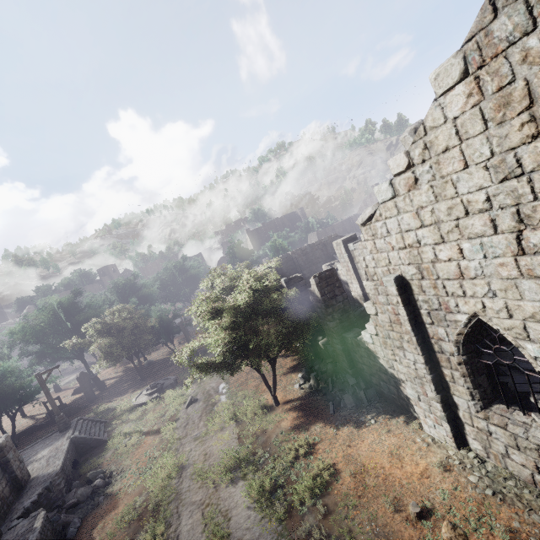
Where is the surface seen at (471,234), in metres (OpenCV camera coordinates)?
(4.27, -0.76, 5.73)

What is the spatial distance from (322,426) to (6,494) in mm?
16056

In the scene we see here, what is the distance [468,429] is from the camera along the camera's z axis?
8.16 metres

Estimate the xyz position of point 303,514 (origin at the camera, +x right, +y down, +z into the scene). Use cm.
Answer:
(107, 781, 863)

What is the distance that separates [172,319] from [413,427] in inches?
1179

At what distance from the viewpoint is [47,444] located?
1927 cm

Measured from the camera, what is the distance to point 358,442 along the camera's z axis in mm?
10406

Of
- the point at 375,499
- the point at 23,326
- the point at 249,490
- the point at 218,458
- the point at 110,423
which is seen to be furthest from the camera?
the point at 23,326

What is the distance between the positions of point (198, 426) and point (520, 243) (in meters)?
17.7

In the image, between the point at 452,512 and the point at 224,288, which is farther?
the point at 224,288

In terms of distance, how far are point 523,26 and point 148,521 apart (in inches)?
697

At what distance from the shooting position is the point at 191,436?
1566cm

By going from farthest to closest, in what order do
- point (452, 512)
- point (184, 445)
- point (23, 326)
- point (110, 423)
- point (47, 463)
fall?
point (23, 326)
point (110, 423)
point (47, 463)
point (184, 445)
point (452, 512)

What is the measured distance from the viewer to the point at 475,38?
4.33 meters

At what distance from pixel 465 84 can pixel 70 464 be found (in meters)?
24.5

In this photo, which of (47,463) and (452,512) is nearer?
(452,512)

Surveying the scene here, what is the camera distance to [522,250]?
5012 mm

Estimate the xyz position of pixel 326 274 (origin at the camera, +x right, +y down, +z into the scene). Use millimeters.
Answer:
(2805, 229, 13297)

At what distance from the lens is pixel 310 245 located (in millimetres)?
29359

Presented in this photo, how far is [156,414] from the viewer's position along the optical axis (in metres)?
20.6

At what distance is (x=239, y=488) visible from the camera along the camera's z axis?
10.5 meters

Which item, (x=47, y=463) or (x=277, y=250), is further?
(x=277, y=250)

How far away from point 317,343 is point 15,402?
94.4ft
